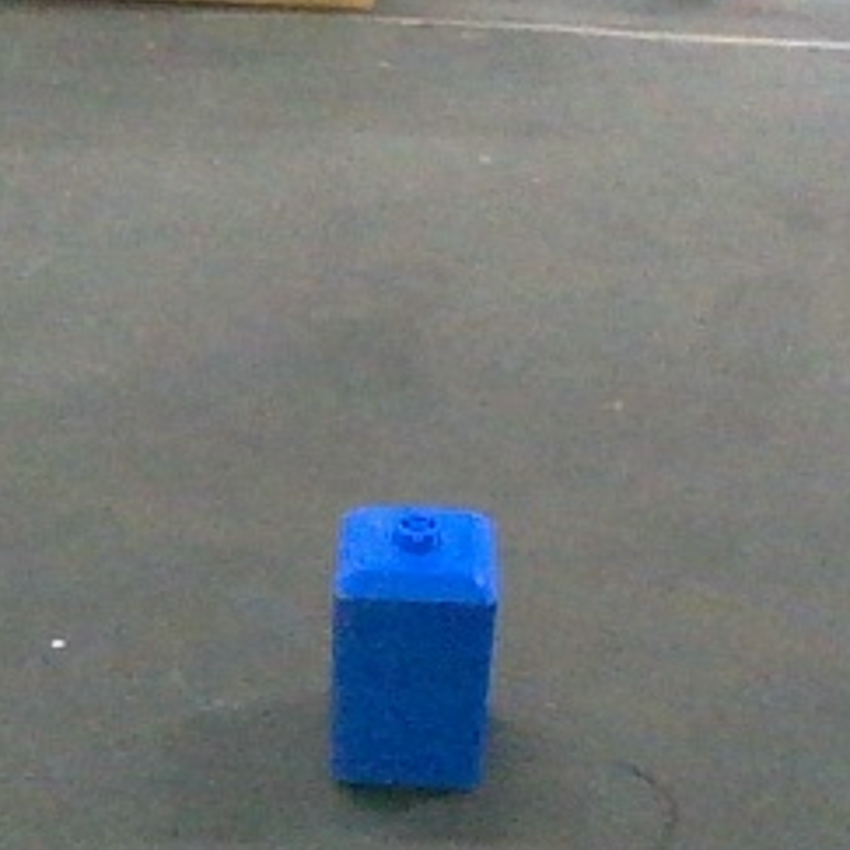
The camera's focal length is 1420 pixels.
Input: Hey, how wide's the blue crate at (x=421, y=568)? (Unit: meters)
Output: 0.044
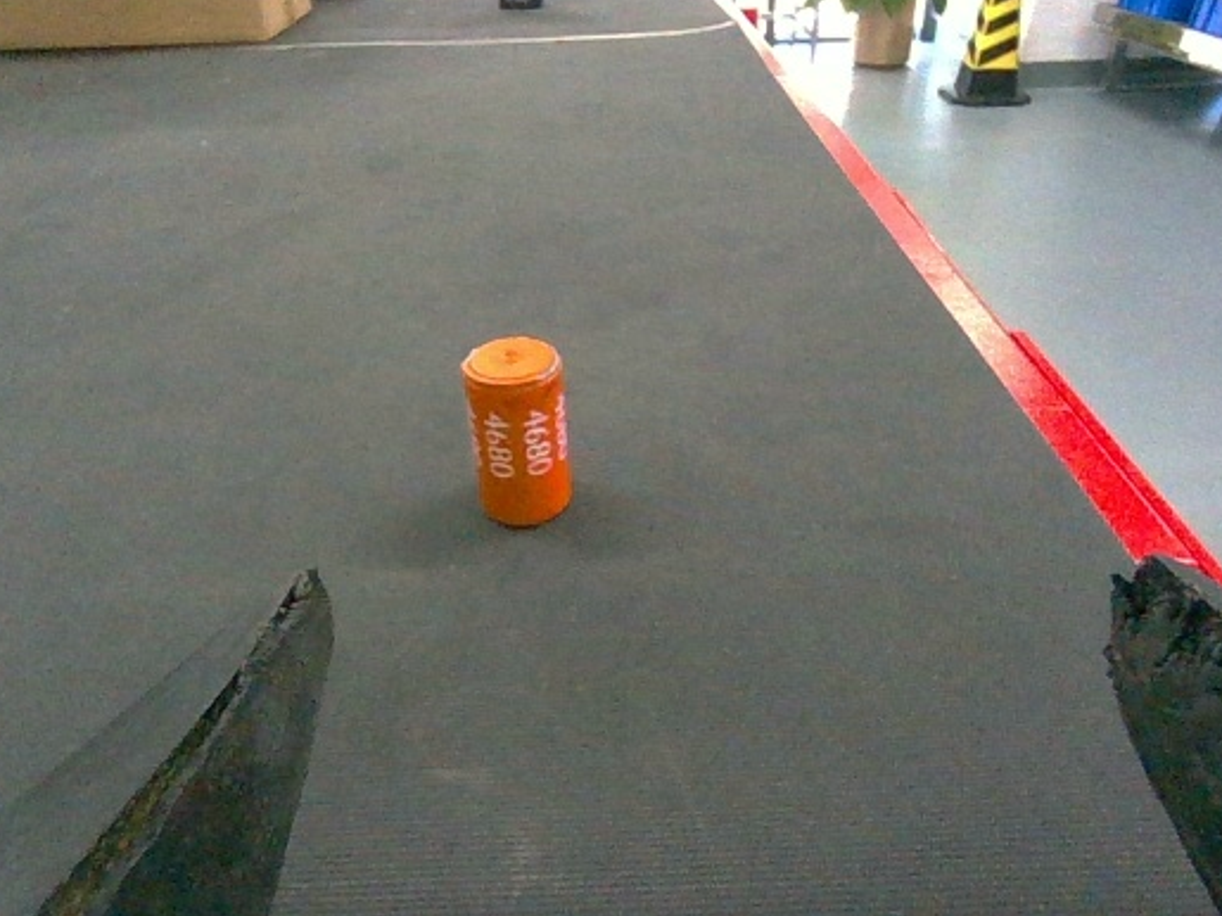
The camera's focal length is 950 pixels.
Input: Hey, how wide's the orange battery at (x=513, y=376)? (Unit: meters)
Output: 0.041
